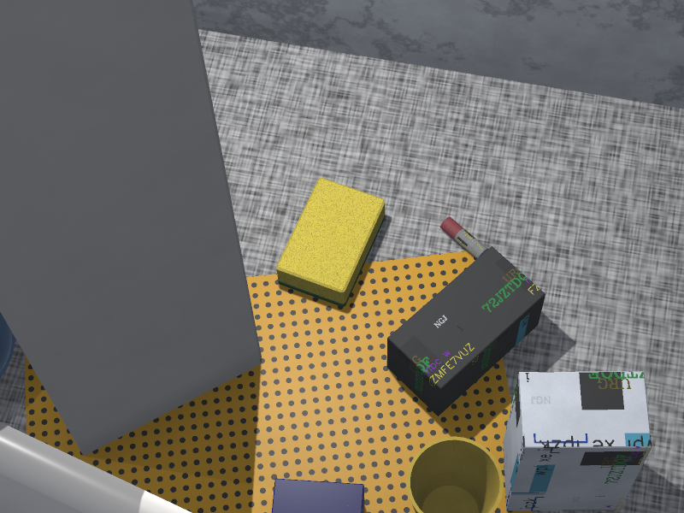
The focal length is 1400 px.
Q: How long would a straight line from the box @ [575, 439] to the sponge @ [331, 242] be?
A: About 34 centimeters.
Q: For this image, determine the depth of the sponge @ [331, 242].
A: Roughly 131 centimeters.
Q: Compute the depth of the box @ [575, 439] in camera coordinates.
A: Looks like 108 centimeters.
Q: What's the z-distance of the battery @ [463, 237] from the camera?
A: The depth is 133 centimeters.
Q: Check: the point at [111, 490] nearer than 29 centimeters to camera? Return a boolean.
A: false
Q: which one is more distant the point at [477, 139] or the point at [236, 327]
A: I think the point at [477, 139].
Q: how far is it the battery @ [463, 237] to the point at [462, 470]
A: Roughly 24 centimeters.
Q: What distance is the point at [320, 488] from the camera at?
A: I'd estimate 117 centimeters.
